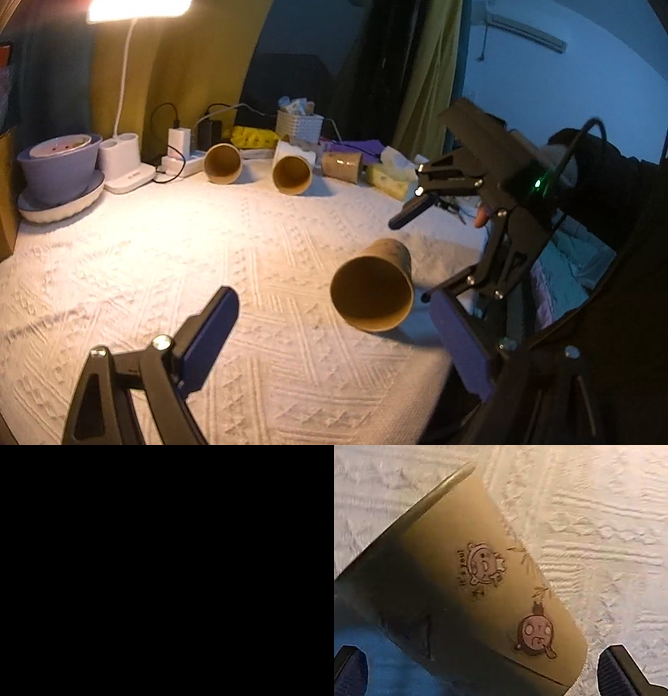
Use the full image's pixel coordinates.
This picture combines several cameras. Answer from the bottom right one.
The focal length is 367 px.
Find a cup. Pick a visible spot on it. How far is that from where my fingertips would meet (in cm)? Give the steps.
Where the fingertips would meet: at (485, 657), depth ≈ 12.9 cm
Cup: at (469, 601), depth ≈ 11.0 cm
Ahead = object depth − fingertip depth = 11.0 − 12.9 = -1.9 cm
Right of the fingertips ≈ -0.5 cm
Down from the fingertips ≈ -2.3 cm
Straight-line distance = √(ahead² + right² + down²) = √((-1.9)² + (-0.5)² + (-2.3)²) = 3.0 cm
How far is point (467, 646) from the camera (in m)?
0.114
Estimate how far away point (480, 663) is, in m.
0.117
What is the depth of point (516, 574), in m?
0.119
